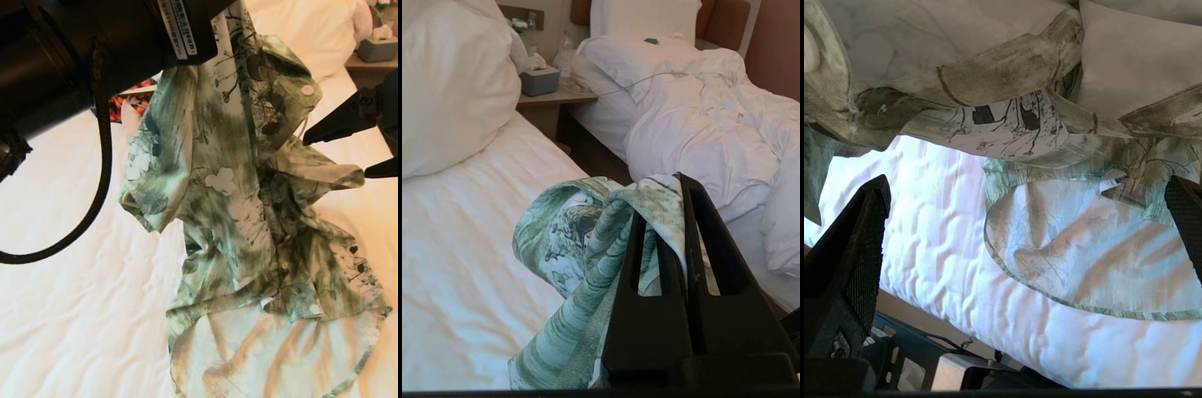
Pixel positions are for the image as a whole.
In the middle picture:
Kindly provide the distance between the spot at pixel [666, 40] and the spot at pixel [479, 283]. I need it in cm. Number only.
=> 155.9
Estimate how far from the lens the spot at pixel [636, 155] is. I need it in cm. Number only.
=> 130.6
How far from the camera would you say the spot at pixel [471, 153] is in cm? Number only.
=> 89.5
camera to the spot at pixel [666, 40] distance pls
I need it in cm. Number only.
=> 175.2
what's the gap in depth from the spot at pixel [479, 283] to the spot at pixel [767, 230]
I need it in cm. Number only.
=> 36.4
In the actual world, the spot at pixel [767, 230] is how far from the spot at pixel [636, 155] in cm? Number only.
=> 53.6
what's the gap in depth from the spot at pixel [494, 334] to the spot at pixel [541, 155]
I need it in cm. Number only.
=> 43.0
